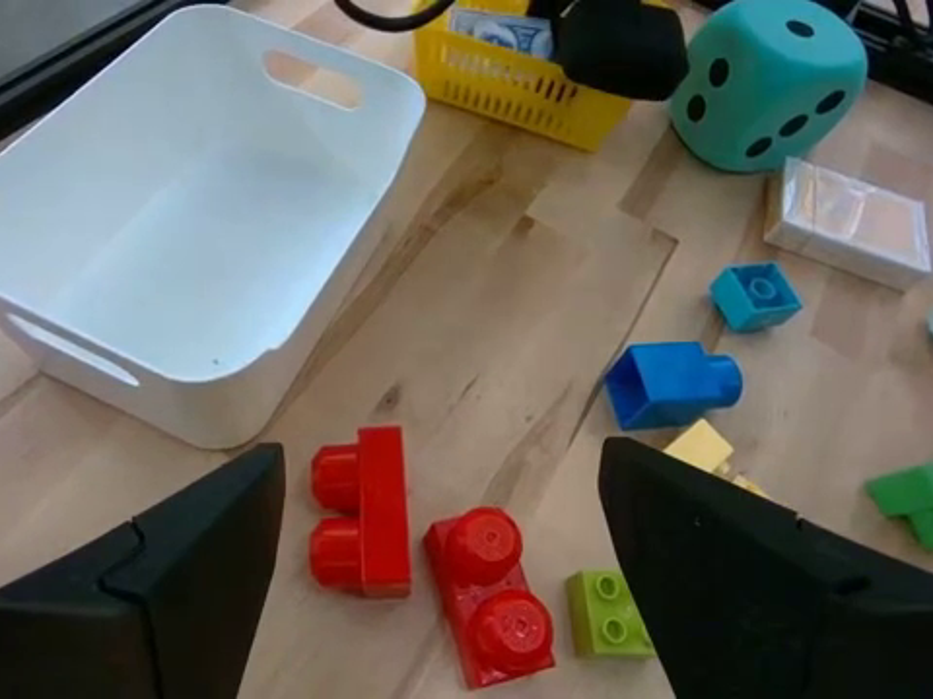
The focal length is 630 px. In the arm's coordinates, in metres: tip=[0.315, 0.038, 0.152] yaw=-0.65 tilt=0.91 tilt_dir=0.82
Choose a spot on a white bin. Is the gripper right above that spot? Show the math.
White bin: at (158, 222)
Going straight down, the gripper lands at: (363, 622)
Error right in the image ≈ -0.116 m
Error up in the image ≈ 0.201 m
Image right, in the arm's axes = (cos(yaw), sin(yaw)) = (cos(-0.65), sin(-0.65)) = (0.796, -0.605)
Image up, in the arm's axes = (-sin(yaw), cos(yaw)) = (0.605, 0.796)
Move = error right × image right + error up × image up = -0.116 × (0.796, -0.605) + 0.201 × (0.605, 0.796) = (0.029, 0.230) m
Target = tip + move = (0.315, 0.038) + (0.029, 0.230) = (0.344, 0.268) m
Length of the move = √(0.029² + 0.230²) = 0.232 m
Lined up (within 0.02 m)? 0.232 ≥ 0.02, so no
